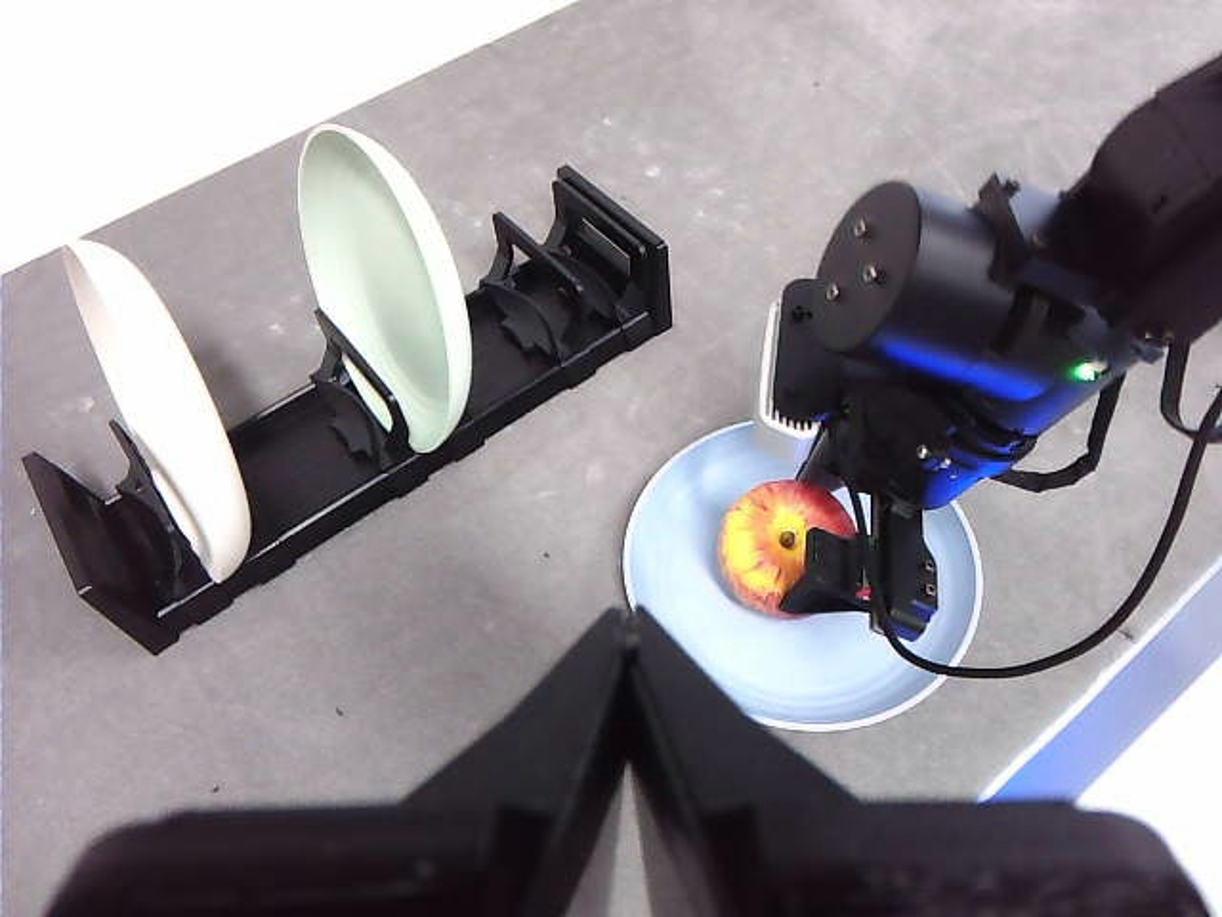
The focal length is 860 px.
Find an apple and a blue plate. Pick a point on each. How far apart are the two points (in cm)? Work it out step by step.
Apple: at (760, 545), depth ≈ 46.4 cm
Blue plate: at (812, 673), depth ≈ 47.0 cm
Gap in the image plane ≈ 7.5 cm
Depth gap = 47.0 - 46.4 = 0.6 cm
Straight-line distance = √(gap in the image plane² + depth gap²) = √(7.5² + 0.6²) = 7.5 cm
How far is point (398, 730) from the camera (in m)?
0.48
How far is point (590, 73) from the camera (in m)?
0.83
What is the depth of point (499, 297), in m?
0.64
